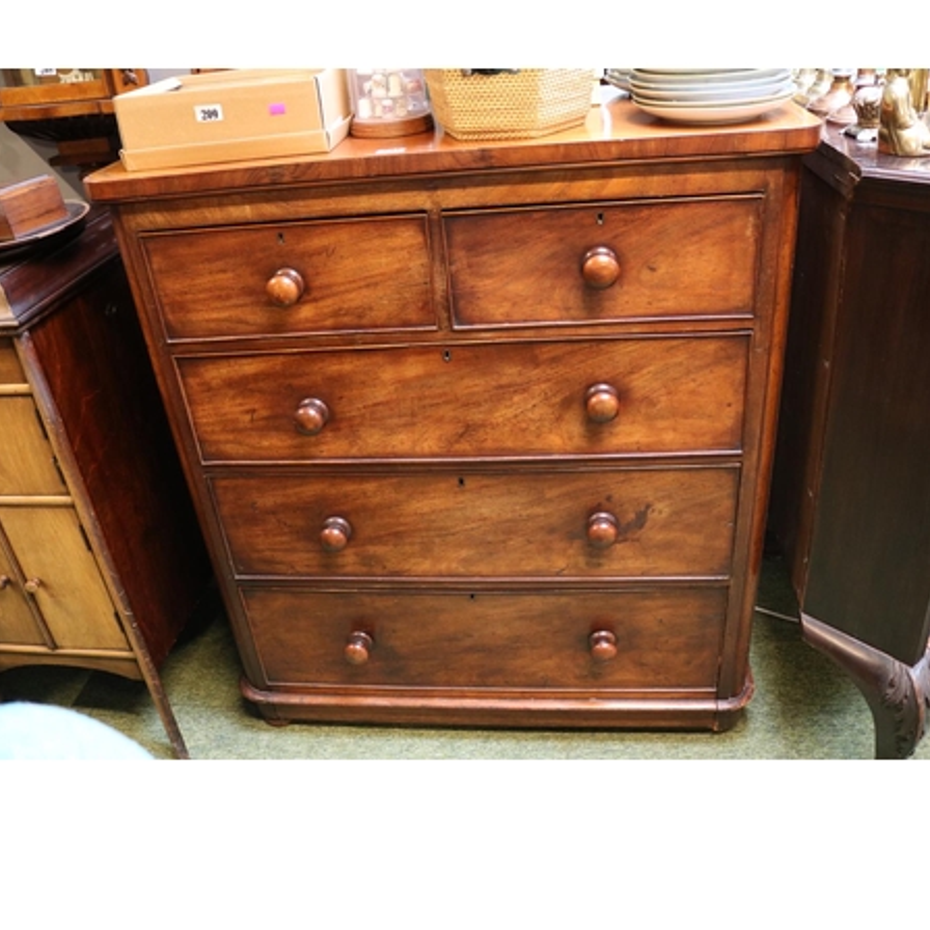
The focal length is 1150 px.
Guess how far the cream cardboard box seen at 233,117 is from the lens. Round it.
~70 in.

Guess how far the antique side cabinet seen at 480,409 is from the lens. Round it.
~76 in.

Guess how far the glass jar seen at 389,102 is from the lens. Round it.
~74 in.

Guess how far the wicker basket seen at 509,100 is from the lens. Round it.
~67 in.

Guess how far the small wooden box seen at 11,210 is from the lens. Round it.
~77 in.

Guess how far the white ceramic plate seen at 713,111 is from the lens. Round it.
~67 in.

